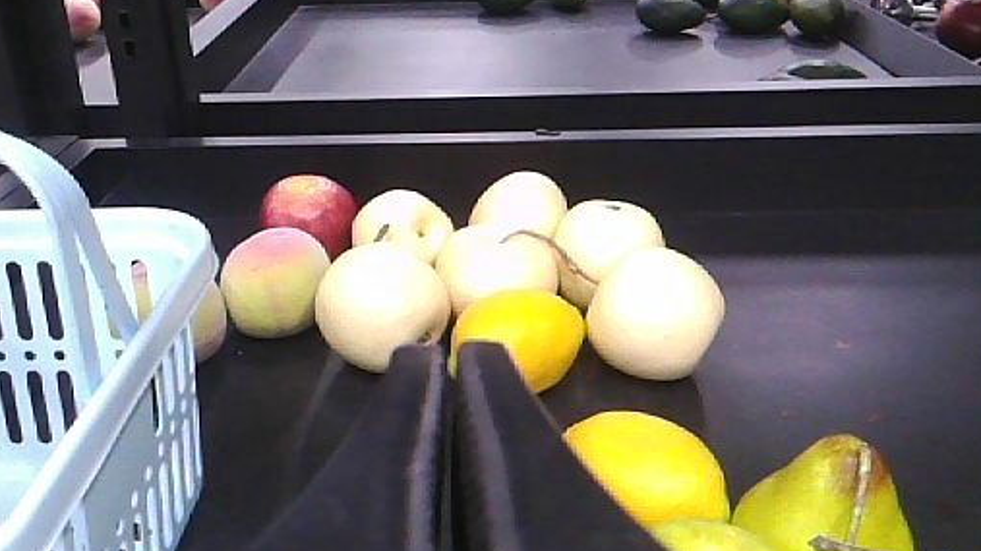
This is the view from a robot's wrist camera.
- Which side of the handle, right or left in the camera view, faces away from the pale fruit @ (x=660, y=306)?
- Left.
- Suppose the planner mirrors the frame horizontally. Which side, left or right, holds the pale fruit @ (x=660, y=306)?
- Left.
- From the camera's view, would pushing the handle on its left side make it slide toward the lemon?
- Yes.
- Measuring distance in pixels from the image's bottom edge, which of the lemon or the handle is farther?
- The handle.
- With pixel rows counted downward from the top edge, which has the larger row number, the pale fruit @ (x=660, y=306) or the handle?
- The pale fruit.
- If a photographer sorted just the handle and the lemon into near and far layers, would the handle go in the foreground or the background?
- The foreground.
